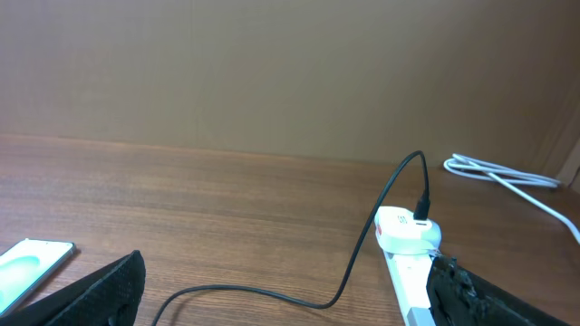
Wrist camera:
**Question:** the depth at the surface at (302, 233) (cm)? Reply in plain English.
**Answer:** In camera coordinates, the surface at (302, 233) has a depth of 41.1 cm.

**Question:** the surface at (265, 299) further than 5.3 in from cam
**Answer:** yes

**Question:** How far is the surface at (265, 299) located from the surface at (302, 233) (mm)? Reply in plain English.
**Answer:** The direct distance between the surface at (265, 299) and the surface at (302, 233) works out to 121 mm.

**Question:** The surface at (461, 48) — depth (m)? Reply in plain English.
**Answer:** The distance between the lens and the surface at (461, 48) is 0.544 m.

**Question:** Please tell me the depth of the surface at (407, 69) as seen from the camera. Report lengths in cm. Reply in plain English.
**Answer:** The distance between the lens and the surface at (407, 69) is 56.5 cm.

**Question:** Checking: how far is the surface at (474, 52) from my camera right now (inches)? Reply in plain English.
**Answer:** The range from the camera to the surface at (474, 52) is 21.5 in.

